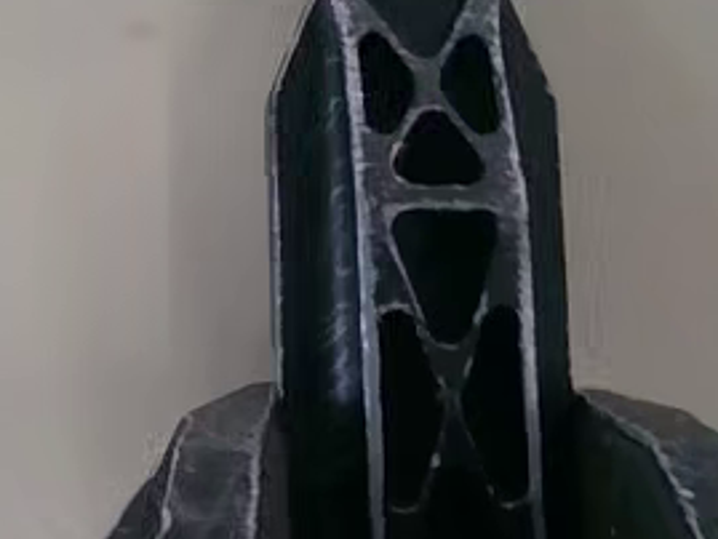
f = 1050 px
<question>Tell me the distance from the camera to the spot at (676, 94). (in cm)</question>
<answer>10.7 centimetres, roughly.</answer>
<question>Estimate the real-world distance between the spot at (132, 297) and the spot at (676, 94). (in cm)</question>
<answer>It's about 5.9 centimetres.</answer>
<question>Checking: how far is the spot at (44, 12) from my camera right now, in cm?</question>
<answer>The camera is 11.2 centimetres from the spot at (44, 12).</answer>
